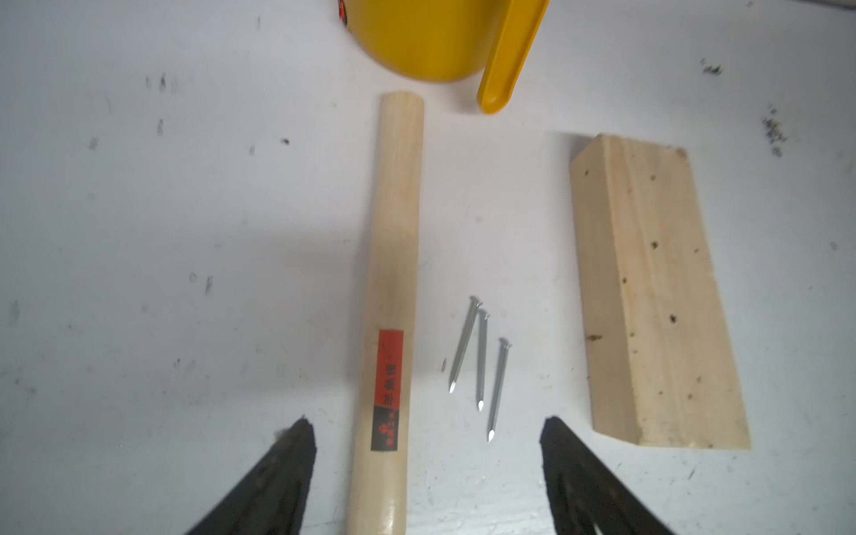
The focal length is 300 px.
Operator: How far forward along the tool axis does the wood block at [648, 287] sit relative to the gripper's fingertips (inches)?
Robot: 4.3 inches or so.
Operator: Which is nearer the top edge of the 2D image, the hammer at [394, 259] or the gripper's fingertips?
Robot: The hammer at [394, 259] is nearer the top of the 2D image than the gripper's fingertips.
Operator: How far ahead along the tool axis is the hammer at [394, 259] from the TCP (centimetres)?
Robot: The hammer at [394, 259] is 11.4 centimetres ahead.
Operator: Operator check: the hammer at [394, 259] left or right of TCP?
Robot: Left, that's it.
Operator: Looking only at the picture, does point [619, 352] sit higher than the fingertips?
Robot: Yes.
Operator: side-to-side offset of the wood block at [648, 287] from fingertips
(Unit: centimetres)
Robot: Probably 14.8 centimetres right.
